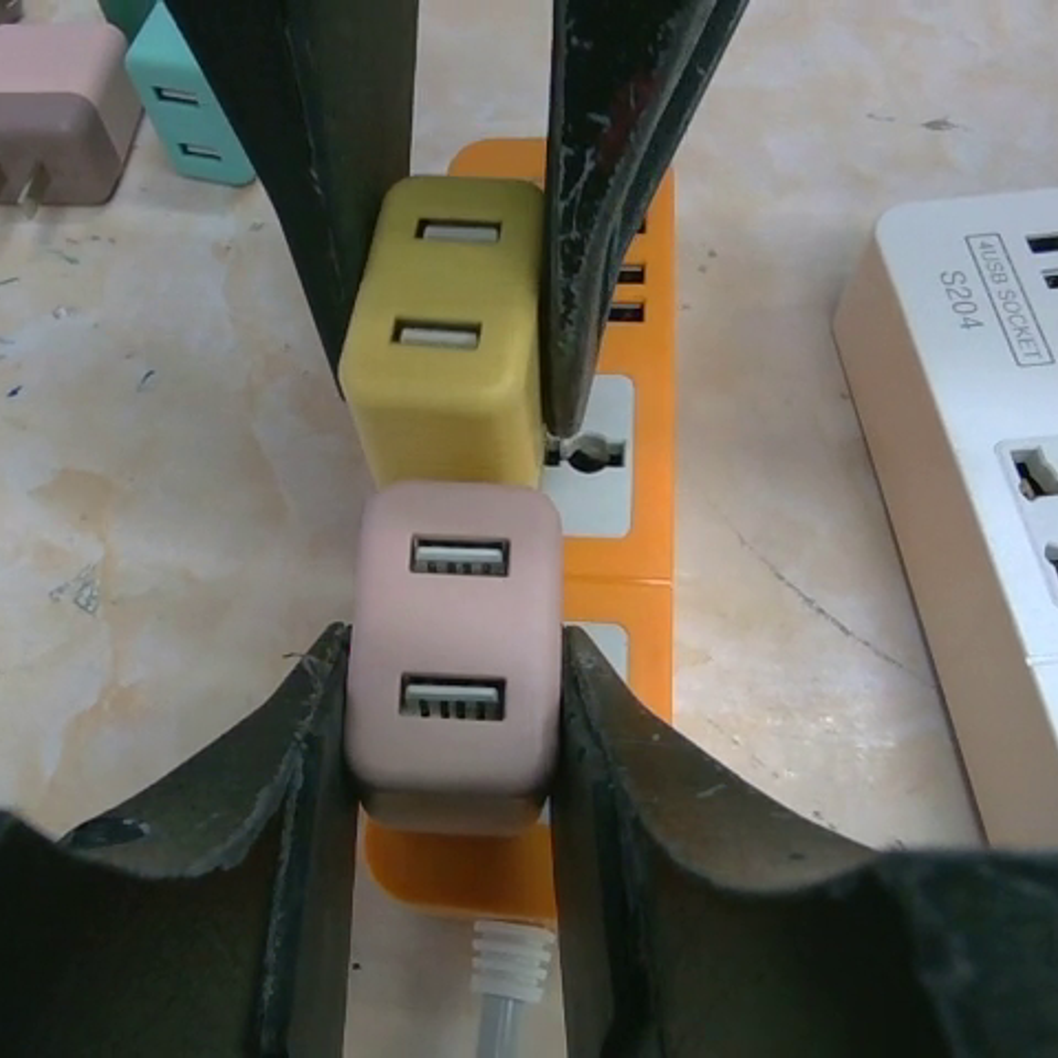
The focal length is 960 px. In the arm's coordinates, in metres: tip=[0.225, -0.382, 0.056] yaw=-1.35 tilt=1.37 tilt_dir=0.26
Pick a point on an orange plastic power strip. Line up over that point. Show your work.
Orange plastic power strip: at (450, 876)
Where the gripper would land: (456, 652)
Offset right in the picture ≈ -0.003 m
Offset up in the picture ≈ -0.030 m
Picture right, in the arm's axes = (cos(yaw), sin(yaw)) = (cos(-1.35), sin(-1.35)) = (0.219, -0.976)
Picture up, in the arm's axes = (-sin(yaw), cos(yaw)) = (0.976, 0.219)
Move = offset right * picture right + offset up * picture up = -0.003 * (0.219, -0.976) + (-0.030) * (0.976, 0.219) = (-0.030, -0.004) m
Target = tip + move = (0.225, -0.382) + (-0.030, -0.004) = (0.195, -0.386) m
Length of the move = sqrt((-0.030)^2 + (-0.004)^2) = 0.030 m
Lined up before moving (within 0.02 m)? 0.030 >= 0.02, so no
